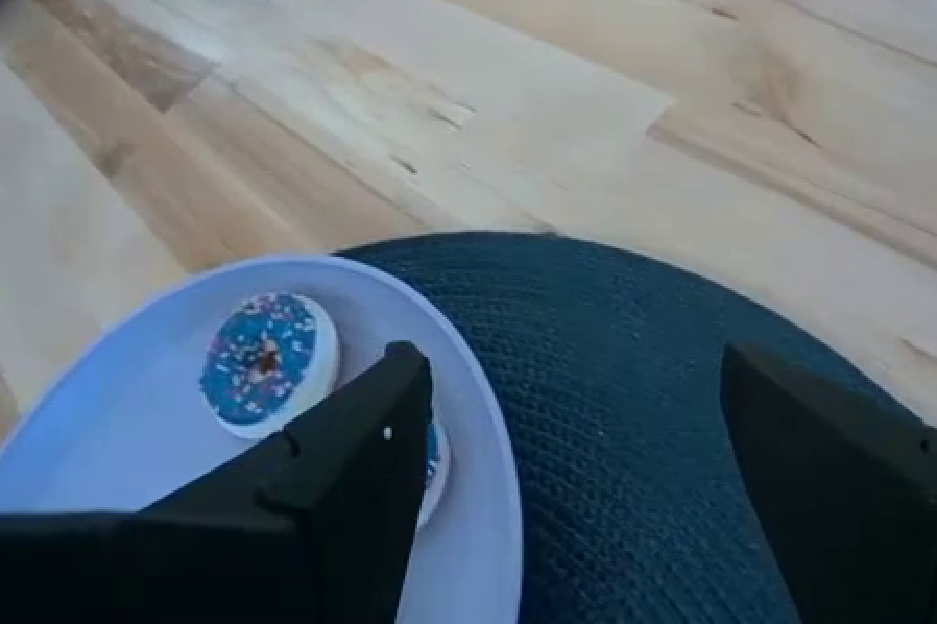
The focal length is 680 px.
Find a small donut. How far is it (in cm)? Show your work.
Pixel: (272, 360)
Edges: (206, 403), (329, 319)
Apparent size = √((329 - 206)² + (403 - 319)²) = 149 px
True size ≈ 4.7 cm
Distance = focal length · true size / apparent size = 680 · 4.7 / 149 = 21.4 cm
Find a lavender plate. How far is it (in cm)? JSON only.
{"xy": [119, 437], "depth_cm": 24.1}
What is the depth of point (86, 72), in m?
0.402
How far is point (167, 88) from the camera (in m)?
0.365
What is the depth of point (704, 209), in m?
0.227
